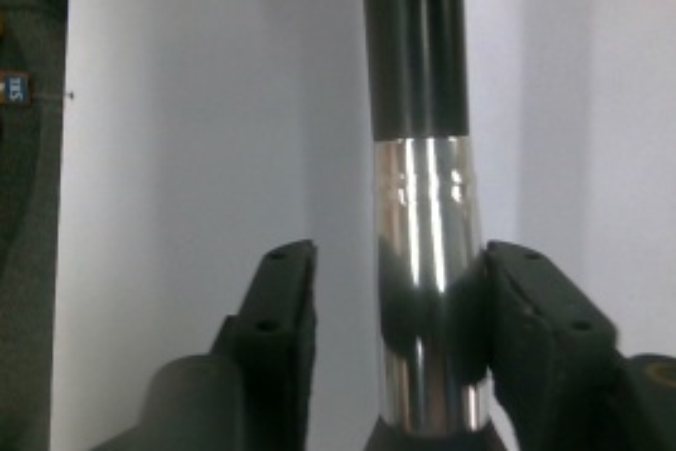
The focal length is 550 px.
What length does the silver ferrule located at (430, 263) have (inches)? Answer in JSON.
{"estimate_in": 2}
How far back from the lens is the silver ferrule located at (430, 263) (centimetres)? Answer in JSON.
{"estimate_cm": 9}
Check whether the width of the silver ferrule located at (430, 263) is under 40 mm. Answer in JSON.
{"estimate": true}
